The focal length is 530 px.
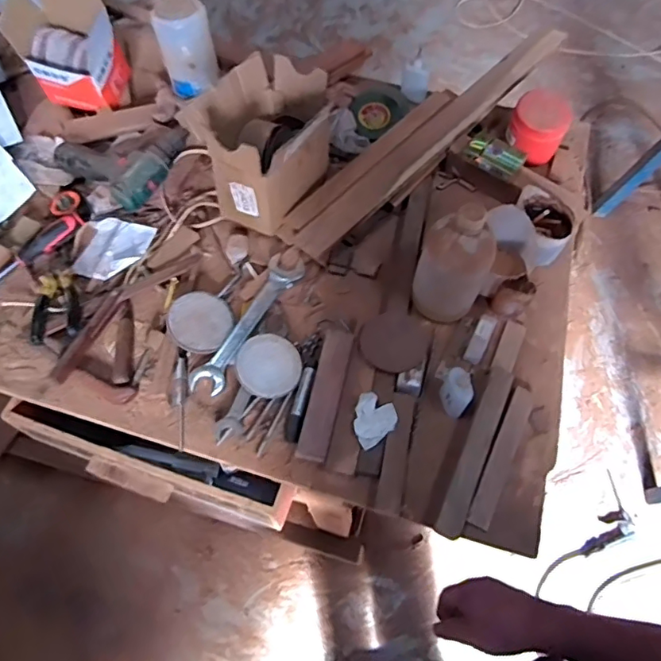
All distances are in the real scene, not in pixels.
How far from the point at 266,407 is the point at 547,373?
0.413 metres

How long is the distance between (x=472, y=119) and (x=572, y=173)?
201mm

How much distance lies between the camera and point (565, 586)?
1223 mm

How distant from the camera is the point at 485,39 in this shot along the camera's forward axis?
2179 millimetres

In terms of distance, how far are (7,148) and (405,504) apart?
0.862 meters

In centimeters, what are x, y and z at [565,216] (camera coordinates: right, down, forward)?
(37.1, -18.0, 83.5)

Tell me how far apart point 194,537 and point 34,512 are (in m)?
0.386

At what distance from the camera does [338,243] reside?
852 mm

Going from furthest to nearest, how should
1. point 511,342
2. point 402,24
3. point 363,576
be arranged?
point 402,24 > point 363,576 > point 511,342

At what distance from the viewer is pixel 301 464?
0.713m

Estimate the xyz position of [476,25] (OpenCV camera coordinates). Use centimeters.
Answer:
(62.0, -129.9, 224.4)

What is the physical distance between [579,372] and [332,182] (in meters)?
1.017

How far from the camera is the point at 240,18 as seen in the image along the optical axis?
7.050 ft

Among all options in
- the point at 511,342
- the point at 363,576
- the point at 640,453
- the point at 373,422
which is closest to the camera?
the point at 373,422

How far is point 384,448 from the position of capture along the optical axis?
701 millimetres

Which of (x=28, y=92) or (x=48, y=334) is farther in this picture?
(x=28, y=92)

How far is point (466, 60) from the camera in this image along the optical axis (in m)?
2.134

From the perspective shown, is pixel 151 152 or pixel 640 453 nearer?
pixel 151 152

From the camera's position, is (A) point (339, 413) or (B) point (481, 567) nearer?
(A) point (339, 413)

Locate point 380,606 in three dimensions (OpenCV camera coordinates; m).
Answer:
(0.114, 0.637, 1.217)

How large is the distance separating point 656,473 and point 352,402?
108.3 centimetres

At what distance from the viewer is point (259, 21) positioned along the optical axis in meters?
2.162

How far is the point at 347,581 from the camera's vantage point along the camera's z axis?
123.2 cm
